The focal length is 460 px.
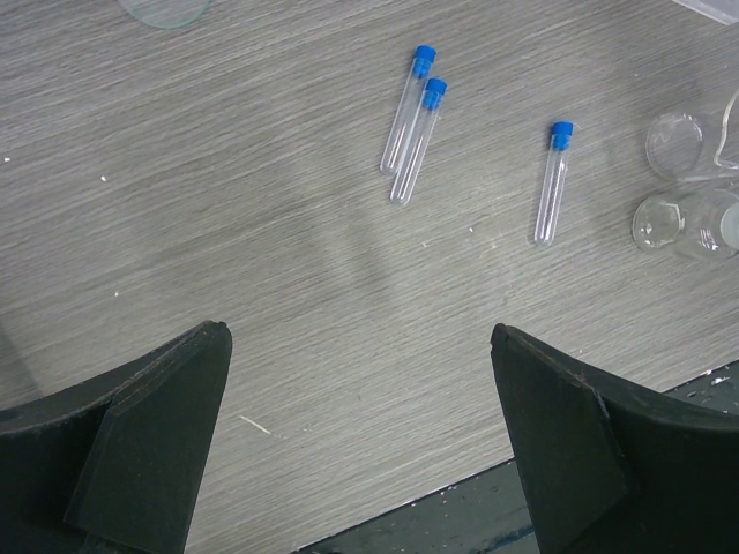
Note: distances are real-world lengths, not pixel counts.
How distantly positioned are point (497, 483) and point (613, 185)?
0.235m

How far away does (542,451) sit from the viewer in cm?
11.0

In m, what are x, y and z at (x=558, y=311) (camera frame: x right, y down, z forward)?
(0.137, 0.023, 0.329)

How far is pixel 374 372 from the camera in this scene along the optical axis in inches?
12.49

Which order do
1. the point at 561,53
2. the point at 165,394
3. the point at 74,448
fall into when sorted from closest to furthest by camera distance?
the point at 74,448 → the point at 165,394 → the point at 561,53

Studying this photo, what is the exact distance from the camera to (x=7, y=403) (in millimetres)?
289

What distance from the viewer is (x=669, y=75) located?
0.319 m

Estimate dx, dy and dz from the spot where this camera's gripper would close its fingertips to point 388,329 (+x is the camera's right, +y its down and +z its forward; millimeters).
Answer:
(16, 16, 166)

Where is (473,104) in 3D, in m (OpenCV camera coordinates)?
(0.070, -0.118, 0.304)

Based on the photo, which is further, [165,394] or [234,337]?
[234,337]

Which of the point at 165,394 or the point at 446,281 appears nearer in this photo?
the point at 165,394

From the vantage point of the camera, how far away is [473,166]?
1.015 ft

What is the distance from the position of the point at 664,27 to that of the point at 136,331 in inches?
16.42

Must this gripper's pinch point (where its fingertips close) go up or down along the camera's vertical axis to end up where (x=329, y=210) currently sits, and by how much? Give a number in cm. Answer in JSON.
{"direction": "up", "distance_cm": 6.4}

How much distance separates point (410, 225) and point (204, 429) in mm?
211

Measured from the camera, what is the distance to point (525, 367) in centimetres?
12.0

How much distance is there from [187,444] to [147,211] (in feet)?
0.703

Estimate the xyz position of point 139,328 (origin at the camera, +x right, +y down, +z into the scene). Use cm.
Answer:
(-15.1, 3.2, 29.4)

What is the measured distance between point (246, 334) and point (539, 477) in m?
0.229

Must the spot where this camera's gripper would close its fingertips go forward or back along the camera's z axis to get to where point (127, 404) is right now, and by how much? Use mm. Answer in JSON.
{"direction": "back", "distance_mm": 64}

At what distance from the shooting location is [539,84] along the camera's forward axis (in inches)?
12.15

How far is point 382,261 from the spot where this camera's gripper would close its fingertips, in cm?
16.3

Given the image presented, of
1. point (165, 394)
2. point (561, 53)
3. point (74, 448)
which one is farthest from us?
point (561, 53)

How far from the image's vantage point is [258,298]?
0.989 ft

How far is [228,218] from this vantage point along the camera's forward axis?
29.3cm

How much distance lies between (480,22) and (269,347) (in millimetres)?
259
